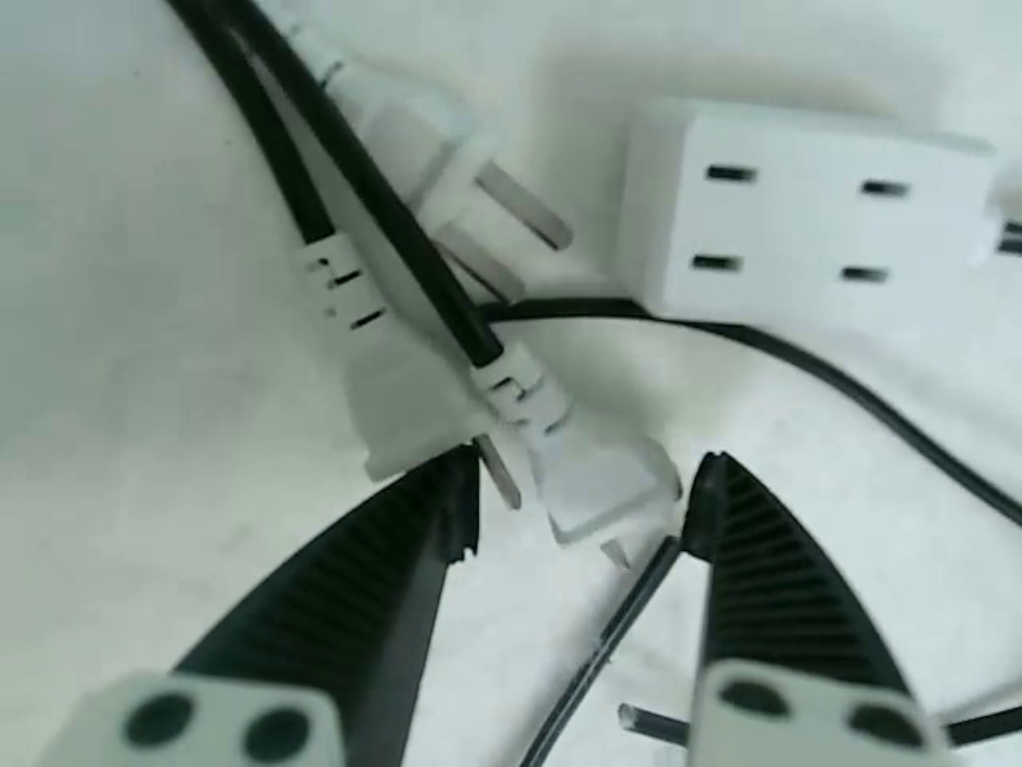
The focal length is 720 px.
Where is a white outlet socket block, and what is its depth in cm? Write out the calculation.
Location: (768, 216)
Edges: (801, 321), (822, 113)
Size in pixels = √((822 − 801)² + (321 − 113)²) = 209 px
Actual size ≈ 3.0 cm
Distance = focal length × actual size ÷ size in pixels = 720 × 3.0 ÷ 209 = 10.3 cm
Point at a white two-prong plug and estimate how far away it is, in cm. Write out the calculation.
Location: (423, 136)
Edges: (376, 160), (454, 98)
Size in pixels = √((454 − 376)² + (160 − 98)²) = 100 px
Actual size ≈ 1.6 cm
Distance = focal length × actual size ÷ size in pixels = 720 × 1.6 ÷ 100 = 11.5 cm
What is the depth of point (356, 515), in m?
0.109
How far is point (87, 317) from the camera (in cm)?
11.5
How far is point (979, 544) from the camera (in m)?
0.145
